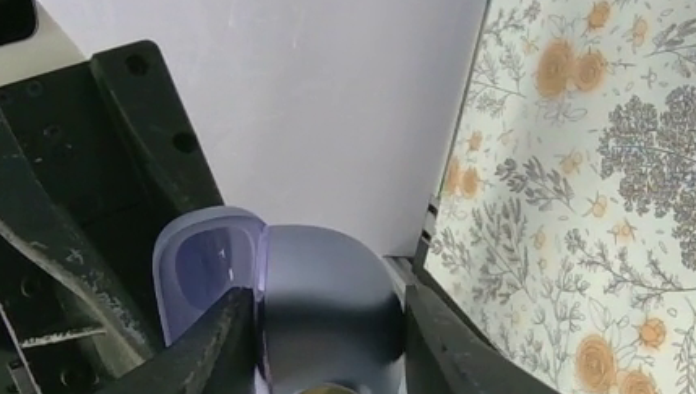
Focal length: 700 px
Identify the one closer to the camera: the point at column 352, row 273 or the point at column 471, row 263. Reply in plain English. The point at column 352, row 273, it seems.
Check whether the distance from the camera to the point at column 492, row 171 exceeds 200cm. No
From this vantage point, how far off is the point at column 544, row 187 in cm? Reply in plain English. I'd say 53.9cm.
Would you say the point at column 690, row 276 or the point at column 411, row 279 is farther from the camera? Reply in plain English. That would be the point at column 411, row 279.
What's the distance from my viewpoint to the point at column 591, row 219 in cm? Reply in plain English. Its depth is about 48.6cm.
